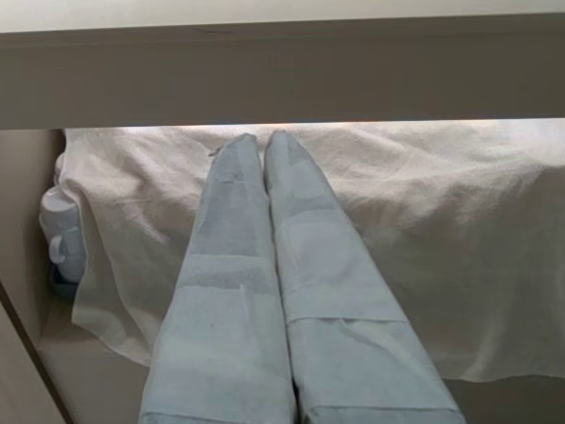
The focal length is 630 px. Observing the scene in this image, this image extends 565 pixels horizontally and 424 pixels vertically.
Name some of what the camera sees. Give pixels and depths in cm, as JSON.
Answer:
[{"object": "white cloth", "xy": [458, 239], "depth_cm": 79.3}]

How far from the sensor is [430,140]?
0.822m

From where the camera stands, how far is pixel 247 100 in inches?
20.64

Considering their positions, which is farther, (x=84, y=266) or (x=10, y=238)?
(x=84, y=266)

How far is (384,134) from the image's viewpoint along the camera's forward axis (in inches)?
32.00

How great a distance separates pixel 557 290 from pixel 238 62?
521 millimetres

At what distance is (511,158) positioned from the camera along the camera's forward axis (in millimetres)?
778

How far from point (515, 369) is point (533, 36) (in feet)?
1.600

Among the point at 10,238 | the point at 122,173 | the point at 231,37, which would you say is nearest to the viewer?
the point at 231,37

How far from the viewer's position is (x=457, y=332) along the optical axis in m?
0.830

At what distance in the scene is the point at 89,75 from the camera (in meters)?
0.503

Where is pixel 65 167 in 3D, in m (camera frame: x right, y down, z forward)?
(-0.295, -0.060, 0.820)

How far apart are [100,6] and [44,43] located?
0.056 metres

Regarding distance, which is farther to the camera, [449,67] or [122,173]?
[122,173]

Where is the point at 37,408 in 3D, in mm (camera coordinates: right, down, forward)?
(-370, 295, 916)

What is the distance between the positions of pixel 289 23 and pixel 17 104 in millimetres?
247

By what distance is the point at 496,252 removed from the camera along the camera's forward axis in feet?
2.606

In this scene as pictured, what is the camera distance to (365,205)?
78.8 centimetres
